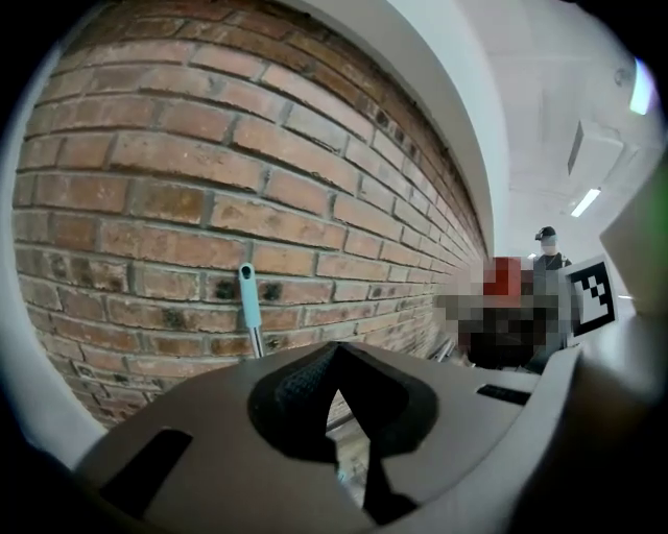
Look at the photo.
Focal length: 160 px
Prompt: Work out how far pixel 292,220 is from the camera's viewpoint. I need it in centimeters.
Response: 24.7 centimeters

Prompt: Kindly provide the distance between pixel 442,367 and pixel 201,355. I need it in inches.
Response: 13.9 inches

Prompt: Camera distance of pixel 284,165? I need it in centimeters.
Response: 21.2 centimeters

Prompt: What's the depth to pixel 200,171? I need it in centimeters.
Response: 15.2 centimeters

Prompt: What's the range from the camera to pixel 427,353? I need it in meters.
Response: 1.217 meters

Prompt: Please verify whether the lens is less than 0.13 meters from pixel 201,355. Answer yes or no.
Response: no

